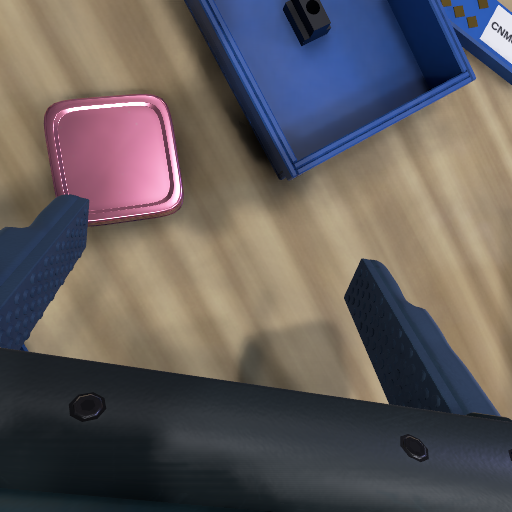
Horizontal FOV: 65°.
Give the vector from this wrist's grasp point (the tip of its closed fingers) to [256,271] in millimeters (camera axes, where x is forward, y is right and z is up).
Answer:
(129, 11, -12)

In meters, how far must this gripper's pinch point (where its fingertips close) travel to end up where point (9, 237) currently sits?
0.072

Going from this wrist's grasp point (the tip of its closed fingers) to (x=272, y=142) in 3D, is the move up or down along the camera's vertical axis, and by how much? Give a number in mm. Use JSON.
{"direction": "up", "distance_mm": 68}

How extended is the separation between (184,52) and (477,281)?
0.277 m

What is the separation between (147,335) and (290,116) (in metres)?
0.180

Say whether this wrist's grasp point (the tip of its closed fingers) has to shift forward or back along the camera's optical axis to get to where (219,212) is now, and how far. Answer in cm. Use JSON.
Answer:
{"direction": "forward", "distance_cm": 12.4}

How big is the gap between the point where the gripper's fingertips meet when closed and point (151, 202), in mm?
118

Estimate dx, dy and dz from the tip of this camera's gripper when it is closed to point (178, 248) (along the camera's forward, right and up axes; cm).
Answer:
(11.9, -4.2, 0.4)

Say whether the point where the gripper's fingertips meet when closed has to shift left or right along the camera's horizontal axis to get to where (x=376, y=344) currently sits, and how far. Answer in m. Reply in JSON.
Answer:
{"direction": "right", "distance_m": 0.051}

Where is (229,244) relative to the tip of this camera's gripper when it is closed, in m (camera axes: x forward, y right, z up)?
(0.126, -0.008, 0.007)

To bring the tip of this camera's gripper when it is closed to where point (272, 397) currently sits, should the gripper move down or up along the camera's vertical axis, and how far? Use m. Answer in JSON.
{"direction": "down", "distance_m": 0.025}

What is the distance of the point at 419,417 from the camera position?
70 millimetres

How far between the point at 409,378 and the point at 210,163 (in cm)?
20.5

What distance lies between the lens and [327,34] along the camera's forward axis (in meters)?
0.287

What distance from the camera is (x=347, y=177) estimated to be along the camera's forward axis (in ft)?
0.966

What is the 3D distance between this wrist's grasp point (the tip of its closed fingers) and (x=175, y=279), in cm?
12.8

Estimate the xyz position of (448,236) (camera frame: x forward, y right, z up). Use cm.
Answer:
(31.0, 14.9, 1.5)

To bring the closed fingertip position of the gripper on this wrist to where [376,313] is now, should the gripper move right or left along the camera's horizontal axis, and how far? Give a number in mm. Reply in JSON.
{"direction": "right", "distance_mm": 52}

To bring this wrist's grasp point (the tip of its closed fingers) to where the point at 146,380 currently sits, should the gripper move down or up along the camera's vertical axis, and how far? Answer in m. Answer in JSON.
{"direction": "down", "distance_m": 0.021}

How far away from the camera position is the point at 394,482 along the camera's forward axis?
0.189ft
